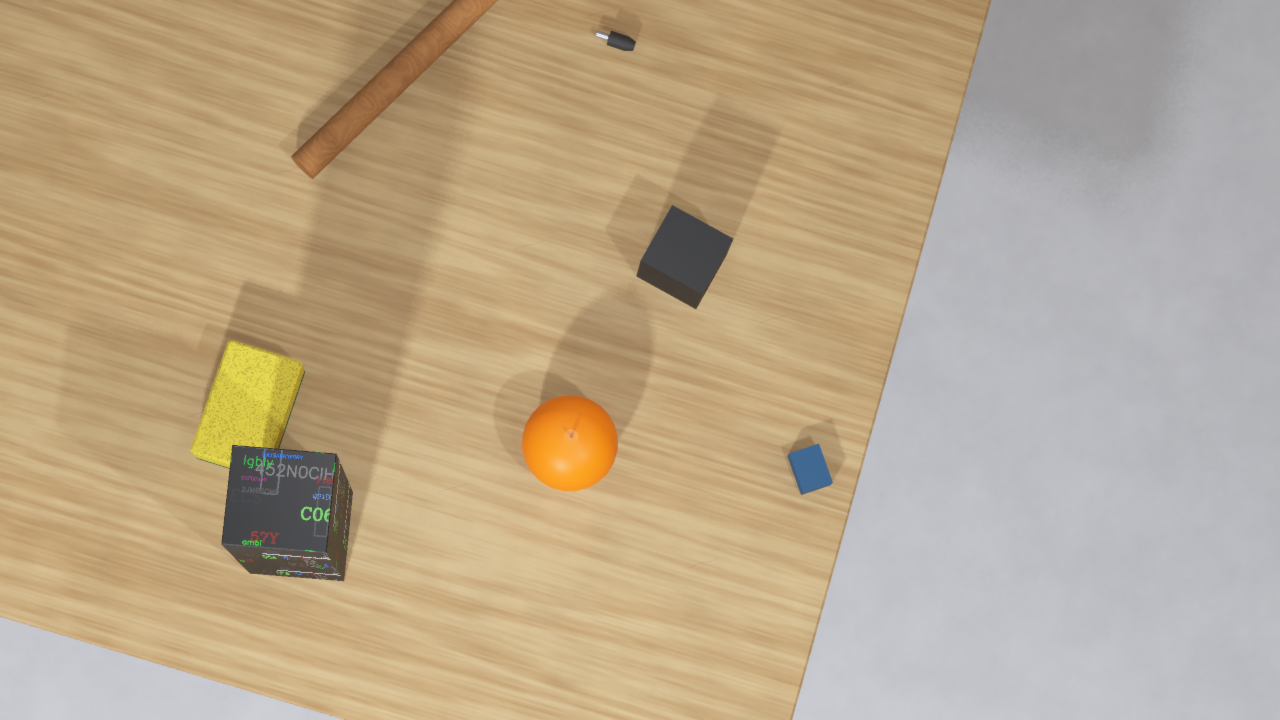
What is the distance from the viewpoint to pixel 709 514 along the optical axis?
1.839 metres

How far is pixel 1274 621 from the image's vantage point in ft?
8.430

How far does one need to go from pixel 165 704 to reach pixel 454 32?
93.2 cm

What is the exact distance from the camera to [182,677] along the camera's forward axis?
2.486 meters

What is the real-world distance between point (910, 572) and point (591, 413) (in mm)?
856

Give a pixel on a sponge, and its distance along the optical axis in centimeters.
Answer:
(247, 403), 179.9 centimeters

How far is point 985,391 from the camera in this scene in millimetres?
2597

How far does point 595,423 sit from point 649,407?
0.080 m

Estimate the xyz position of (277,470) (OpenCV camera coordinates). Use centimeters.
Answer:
(-24.8, 7.6, 162.3)

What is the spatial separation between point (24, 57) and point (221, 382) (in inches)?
12.38

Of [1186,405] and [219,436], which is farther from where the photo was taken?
[1186,405]

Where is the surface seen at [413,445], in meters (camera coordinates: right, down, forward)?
(-0.175, 0.066, 1.834)

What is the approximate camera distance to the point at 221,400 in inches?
70.80

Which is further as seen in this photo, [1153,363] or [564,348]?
[1153,363]

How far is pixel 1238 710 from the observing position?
254.9 centimetres

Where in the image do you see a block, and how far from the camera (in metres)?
(810,469), 1.836 metres

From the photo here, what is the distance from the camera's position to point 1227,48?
269.0 centimetres

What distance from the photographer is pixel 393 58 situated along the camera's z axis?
6.140 feet
